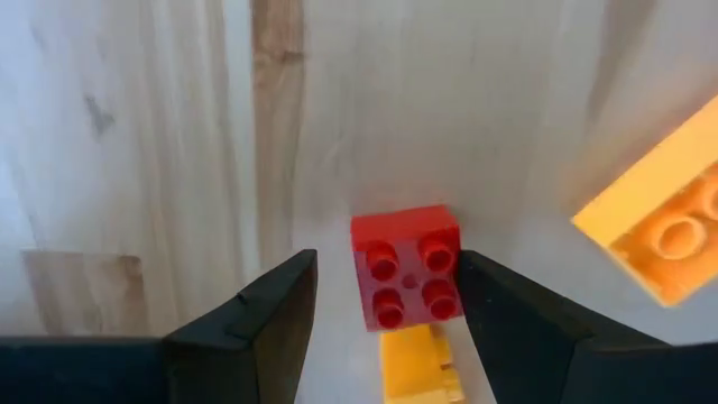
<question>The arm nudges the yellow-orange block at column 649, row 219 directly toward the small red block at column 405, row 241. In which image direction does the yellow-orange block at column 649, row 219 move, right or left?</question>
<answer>Left</answer>
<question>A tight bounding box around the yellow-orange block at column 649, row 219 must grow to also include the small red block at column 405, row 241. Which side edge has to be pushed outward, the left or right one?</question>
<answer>Left</answer>
